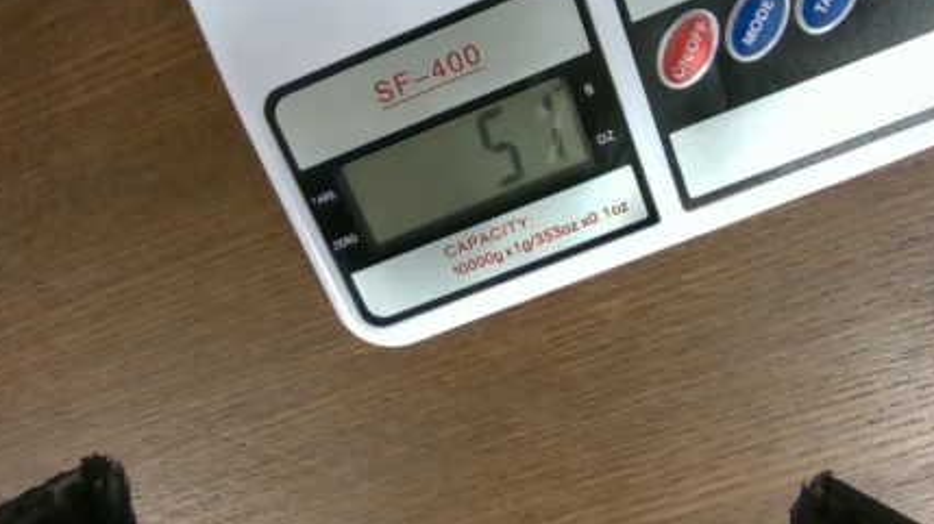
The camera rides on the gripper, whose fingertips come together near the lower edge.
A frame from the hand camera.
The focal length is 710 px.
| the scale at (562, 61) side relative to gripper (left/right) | Right |
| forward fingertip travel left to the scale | 7.6 cm |
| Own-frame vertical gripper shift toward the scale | Up |
